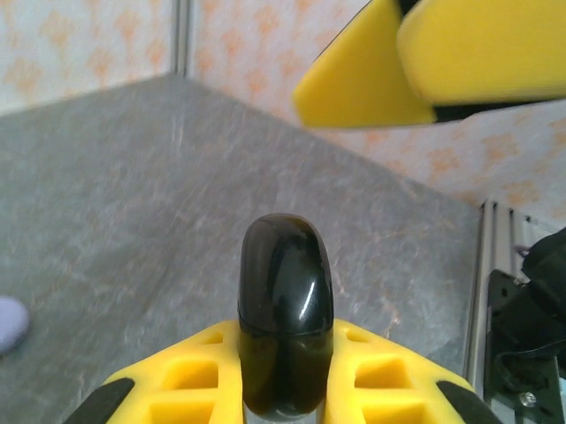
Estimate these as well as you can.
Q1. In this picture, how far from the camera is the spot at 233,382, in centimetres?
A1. about 6.2 centimetres

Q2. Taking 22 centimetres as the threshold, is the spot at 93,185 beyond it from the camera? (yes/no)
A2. yes

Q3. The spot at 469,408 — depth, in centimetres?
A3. about 5.5 centimetres

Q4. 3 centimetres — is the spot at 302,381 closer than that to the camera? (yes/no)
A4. no

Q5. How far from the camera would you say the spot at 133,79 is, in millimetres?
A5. about 739 millimetres

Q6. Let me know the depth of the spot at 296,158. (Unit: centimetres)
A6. about 60.8 centimetres

